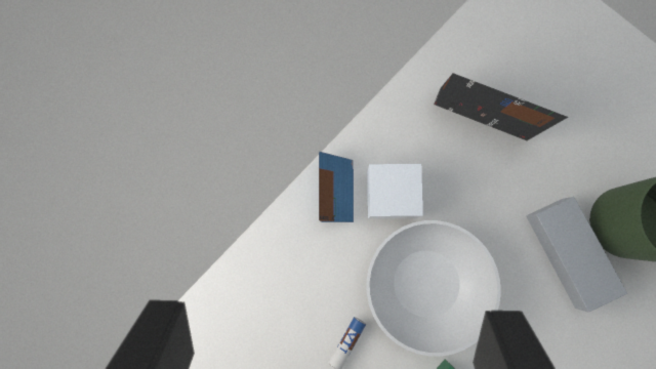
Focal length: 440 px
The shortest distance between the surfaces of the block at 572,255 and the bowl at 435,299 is 2.4 inches.
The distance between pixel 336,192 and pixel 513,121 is 7.2 inches.
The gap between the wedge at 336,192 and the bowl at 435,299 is 1.8 inches.
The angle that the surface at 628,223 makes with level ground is 88 degrees.
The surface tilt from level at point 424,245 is 36 degrees.
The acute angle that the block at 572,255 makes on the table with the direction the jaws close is 64 degrees.
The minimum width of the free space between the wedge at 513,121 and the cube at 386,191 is 2.9 inches.
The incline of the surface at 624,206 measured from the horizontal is 88 degrees.
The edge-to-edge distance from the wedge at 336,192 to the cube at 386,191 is 0.6 inches.
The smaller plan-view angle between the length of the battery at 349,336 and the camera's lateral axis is 60 degrees.
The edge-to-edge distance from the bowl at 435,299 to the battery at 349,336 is 0.8 inches.
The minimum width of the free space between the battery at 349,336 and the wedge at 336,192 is 3.7 inches.
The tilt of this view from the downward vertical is 8 degrees.
